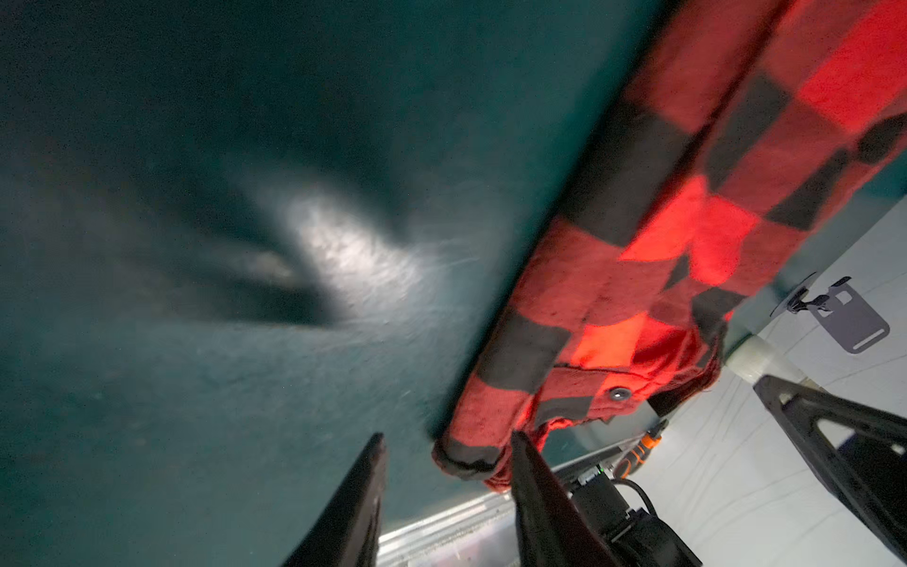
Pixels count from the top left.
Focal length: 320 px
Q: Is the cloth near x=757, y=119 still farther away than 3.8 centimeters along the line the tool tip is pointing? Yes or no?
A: Yes
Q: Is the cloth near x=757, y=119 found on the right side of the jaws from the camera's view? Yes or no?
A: Yes
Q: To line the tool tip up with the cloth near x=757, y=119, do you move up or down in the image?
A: I'd say up.
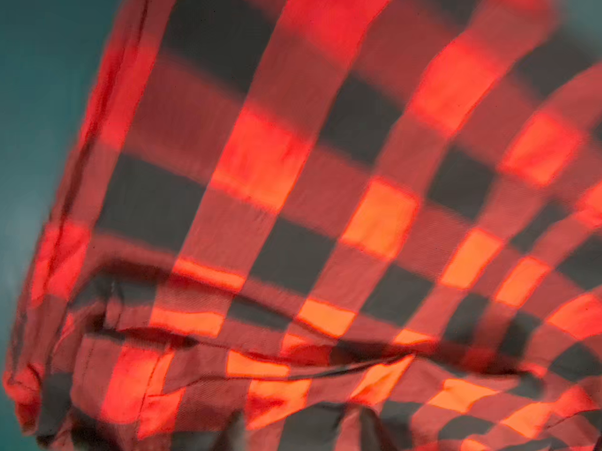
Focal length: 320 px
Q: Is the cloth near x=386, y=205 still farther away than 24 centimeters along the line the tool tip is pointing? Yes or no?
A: No
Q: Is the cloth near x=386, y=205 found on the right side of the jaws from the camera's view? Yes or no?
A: Yes
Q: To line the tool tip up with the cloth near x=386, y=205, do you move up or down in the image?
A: I'd say up.
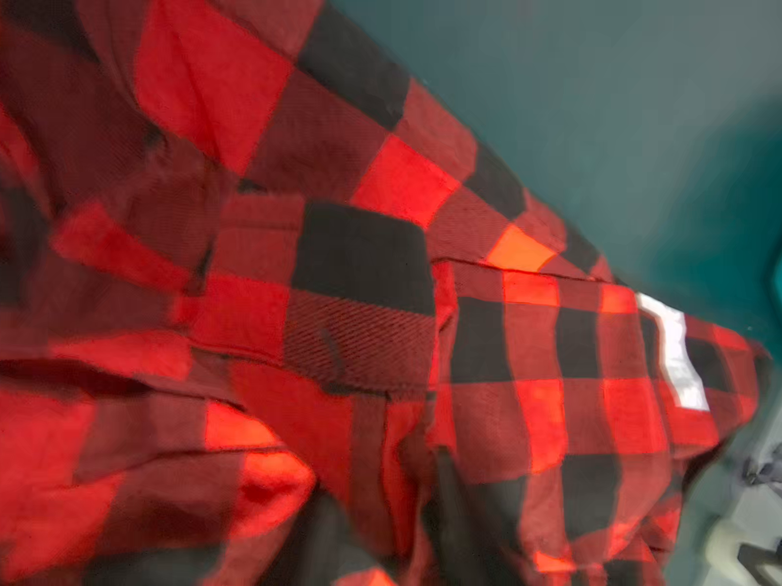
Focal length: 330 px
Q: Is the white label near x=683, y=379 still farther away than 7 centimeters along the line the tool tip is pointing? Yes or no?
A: Yes
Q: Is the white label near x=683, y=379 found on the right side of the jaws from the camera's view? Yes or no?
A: Yes
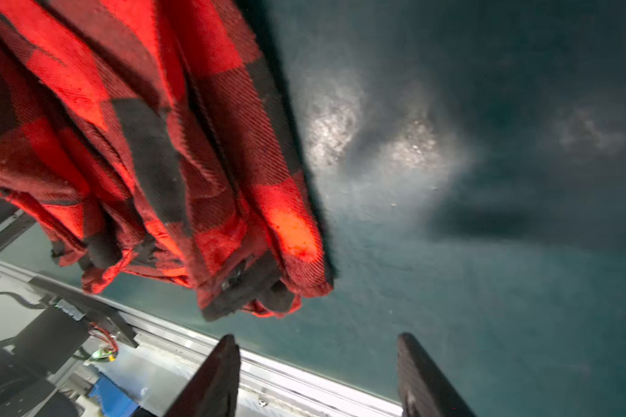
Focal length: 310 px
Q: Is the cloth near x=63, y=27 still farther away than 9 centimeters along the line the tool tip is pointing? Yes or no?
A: No
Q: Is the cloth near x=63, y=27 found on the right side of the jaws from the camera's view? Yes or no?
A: No
